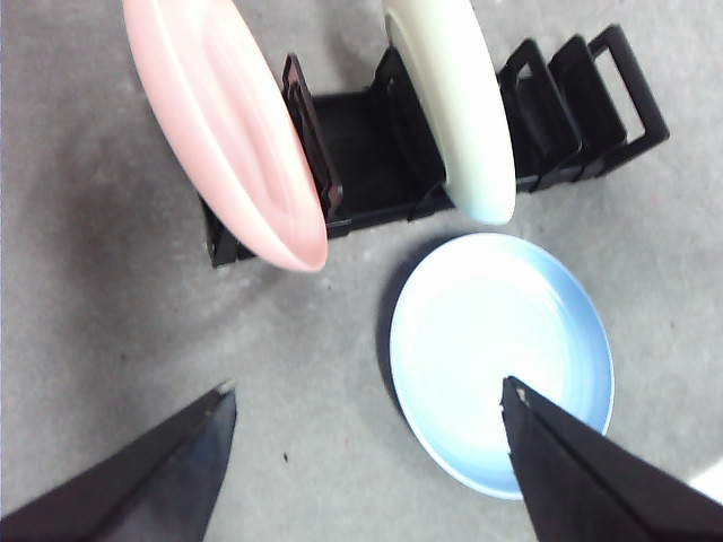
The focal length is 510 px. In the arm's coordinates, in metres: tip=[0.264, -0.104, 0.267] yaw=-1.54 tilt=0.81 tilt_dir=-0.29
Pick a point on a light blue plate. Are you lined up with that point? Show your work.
Light blue plate: pixel (490, 309)
Going straight down, the gripper lands at: (256, 454)
Gap right in the image ≈ 0.187 m
Gap up in the image ≈ 0.117 m
Image right, in the arm's axes = (cos(yaw), sin(yaw)) = (cos(-1.54), sin(-1.54)) = (0.031, -1.000)
Image up, in the arm's axes = (-sin(yaw), cos(yaw)) = (1.000, 0.031)
Move = gap right * image right + gap up * image up = 0.187 * (0.031, -1.000) + 0.117 * (1.000, 0.031) = (0.123, -0.183) m
Goal = tip + move = (0.264, -0.104) + (0.123, -0.183) = (0.387, -0.287) m
Distance to move = sqrt(0.123^2 + (-0.183)^2) = 0.220 m
Lined up (within 0.02 m)? 0.220 >= 0.02, so no
